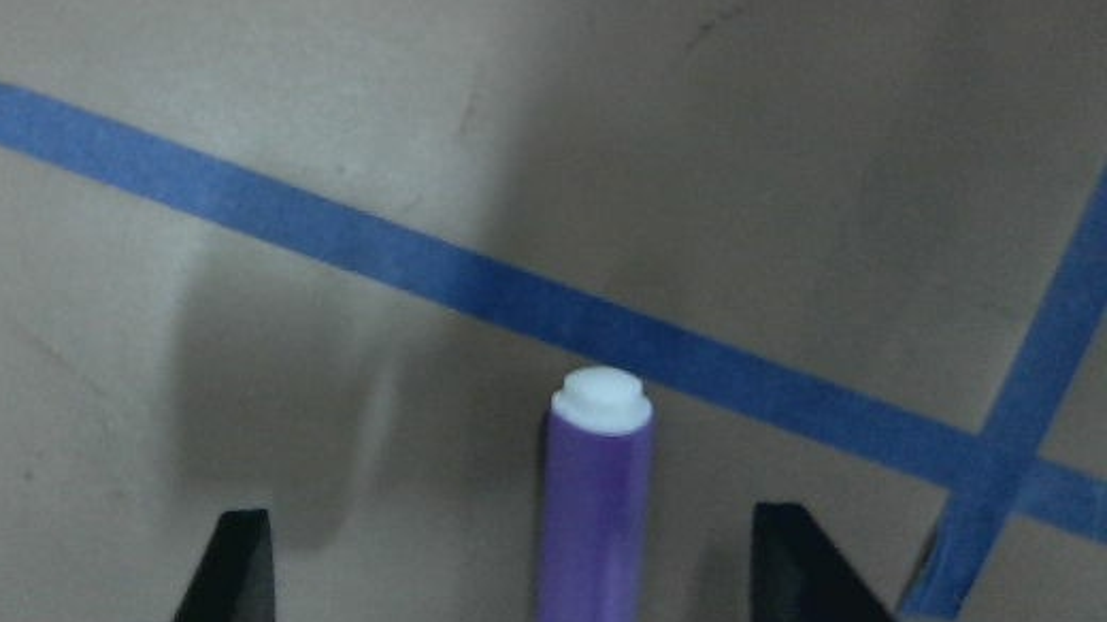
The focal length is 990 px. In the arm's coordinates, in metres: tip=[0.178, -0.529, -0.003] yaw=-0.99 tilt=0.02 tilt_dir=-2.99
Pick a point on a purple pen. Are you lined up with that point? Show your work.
Purple pen: pixel (595, 550)
Where the gripper would land: (506, 529)
Gap right in the image ~ 0.014 m
Gap up in the image ~ -0.001 m
Image right, in the arm's axes = (cos(yaw), sin(yaw)) = (cos(-0.99), sin(-0.99)) = (0.549, -0.836)
Image up, in the arm's axes = (-sin(yaw), cos(yaw)) = (0.836, 0.549)
Move = gap right * image right + gap up * image up = 0.014 * (0.549, -0.836) + (-0.001) * (0.836, 0.549) = (0.007, -0.012) m
Target = tip + move = (0.178, -0.529) + (0.007, -0.012) = (0.185, -0.541) m
Length of the move = sqrt(0.007**2 + (-0.012)**2) = 0.014 m
Lined up (within 0.02 m)? 0.014 < 0.02, so yes
